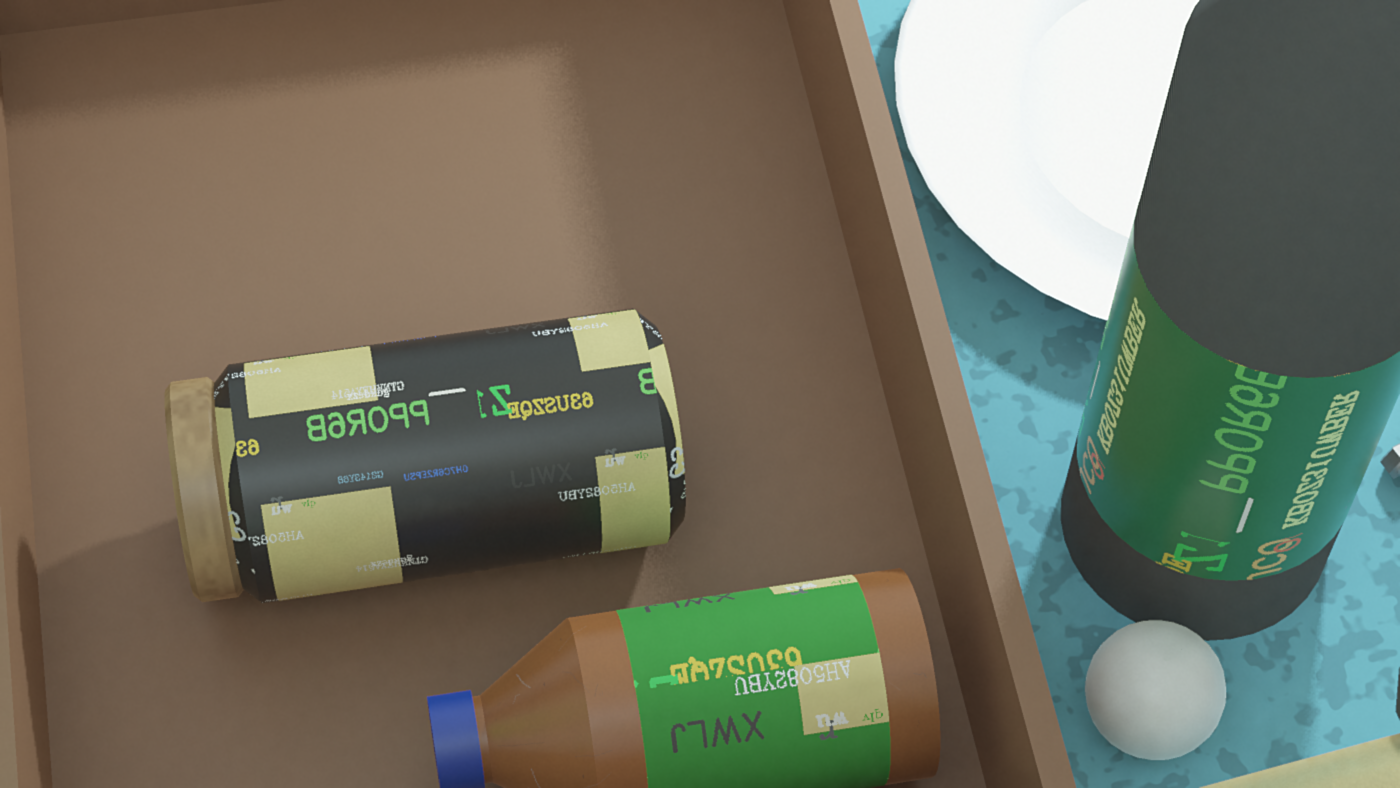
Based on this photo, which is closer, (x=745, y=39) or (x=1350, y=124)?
(x=1350, y=124)

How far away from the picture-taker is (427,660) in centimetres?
90.4

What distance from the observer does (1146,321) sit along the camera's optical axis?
810 millimetres

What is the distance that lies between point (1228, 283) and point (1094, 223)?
0.777 feet

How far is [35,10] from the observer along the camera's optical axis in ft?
3.366

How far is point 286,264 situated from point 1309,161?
0.395 m

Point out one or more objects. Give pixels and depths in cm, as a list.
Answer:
- ball (1155, 690): 86.3 cm

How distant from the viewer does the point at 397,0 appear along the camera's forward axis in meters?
1.047

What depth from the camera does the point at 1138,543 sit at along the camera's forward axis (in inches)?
34.86

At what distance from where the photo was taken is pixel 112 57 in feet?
3.378

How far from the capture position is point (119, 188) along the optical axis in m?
0.999

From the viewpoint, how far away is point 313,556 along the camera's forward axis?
86.7 cm

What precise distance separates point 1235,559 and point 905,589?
4.10 inches

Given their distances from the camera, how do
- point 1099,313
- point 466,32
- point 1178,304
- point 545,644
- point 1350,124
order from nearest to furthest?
point 1350,124, point 1178,304, point 545,644, point 1099,313, point 466,32

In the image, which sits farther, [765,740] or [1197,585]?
[1197,585]

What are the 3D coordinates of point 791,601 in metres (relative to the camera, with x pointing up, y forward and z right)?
(-0.061, 0.850, 0.027)

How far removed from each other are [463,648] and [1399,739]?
0.504m

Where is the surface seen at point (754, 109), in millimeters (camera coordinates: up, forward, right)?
(101, 1025, 19)
